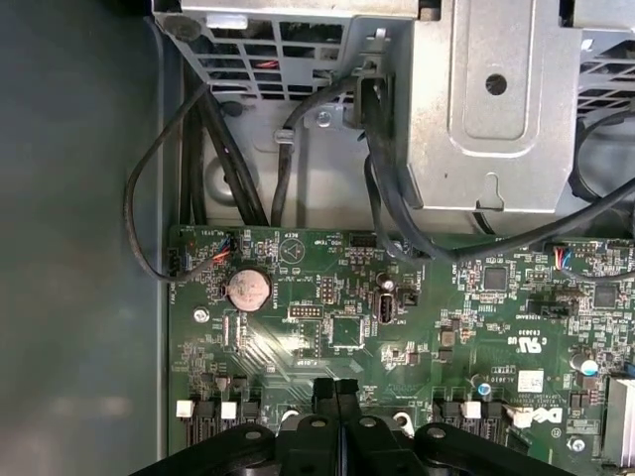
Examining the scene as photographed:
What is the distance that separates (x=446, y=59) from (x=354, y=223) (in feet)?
0.355

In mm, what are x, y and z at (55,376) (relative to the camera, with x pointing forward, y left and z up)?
(111, 74, -38)

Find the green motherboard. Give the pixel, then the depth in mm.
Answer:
[418, 326], 198 mm

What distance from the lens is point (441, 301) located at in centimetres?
19.8

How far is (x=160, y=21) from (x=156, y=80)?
6.6 cm

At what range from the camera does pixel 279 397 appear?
19.8 centimetres

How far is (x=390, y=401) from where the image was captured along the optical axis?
0.657ft

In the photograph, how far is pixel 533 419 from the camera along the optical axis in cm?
20.3

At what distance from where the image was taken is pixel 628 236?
8.10 inches

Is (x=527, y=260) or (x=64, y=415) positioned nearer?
(x=64, y=415)

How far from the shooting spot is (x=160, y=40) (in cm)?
17.6

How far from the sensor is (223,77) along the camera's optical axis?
0.164 meters

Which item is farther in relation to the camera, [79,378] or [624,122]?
[624,122]

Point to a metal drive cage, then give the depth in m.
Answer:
(485, 108), 0.110 m

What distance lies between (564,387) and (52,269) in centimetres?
23.3

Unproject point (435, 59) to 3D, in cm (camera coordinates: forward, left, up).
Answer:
(10.9, -3.3, 5.1)

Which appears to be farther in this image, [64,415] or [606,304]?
[606,304]

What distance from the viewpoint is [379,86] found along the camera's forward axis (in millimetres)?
127

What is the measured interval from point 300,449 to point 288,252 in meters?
0.108
